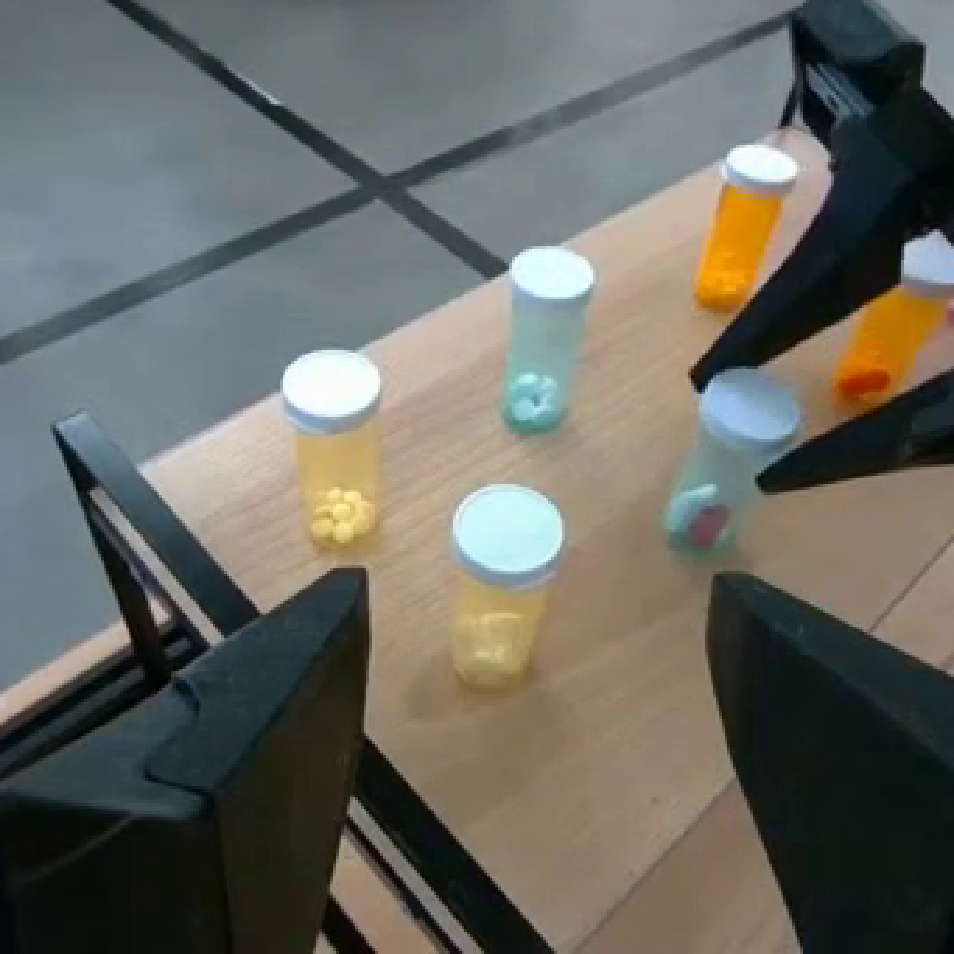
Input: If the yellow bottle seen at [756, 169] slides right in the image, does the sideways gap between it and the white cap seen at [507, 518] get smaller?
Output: No
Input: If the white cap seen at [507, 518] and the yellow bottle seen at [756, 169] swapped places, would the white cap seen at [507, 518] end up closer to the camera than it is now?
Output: No
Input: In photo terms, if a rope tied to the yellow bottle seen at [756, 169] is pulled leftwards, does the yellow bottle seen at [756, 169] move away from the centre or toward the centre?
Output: Toward the centre
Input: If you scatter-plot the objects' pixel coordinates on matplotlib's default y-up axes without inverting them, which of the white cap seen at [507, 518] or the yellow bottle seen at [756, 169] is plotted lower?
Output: The yellow bottle
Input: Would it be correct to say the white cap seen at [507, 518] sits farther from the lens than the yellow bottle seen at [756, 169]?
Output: No
